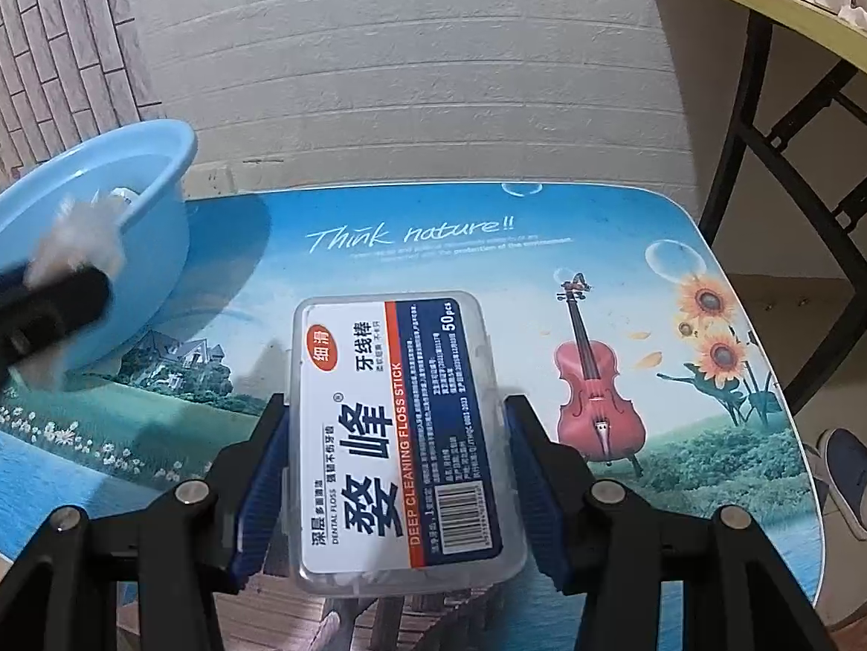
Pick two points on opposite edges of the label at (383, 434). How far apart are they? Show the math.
True span ≈ 4.2 cm
Edge pixels: (301, 440), (481, 429)
Span in the image = sqrt((481 - 301)^2 + (440 - 429)^2) = 180 px
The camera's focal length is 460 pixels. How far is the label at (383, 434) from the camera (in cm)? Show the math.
Distance from the camera = focal length * true span / span in the image = 460 * 4.2 / 180 = 10.7 cm
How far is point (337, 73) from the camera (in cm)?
72.4
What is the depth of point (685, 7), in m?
0.528
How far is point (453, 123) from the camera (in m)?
0.764
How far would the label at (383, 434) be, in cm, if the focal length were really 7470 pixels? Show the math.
Distance from the camera = focal length * true span / span in the image = 7470 * 4.2 / 180 = 174.3 cm
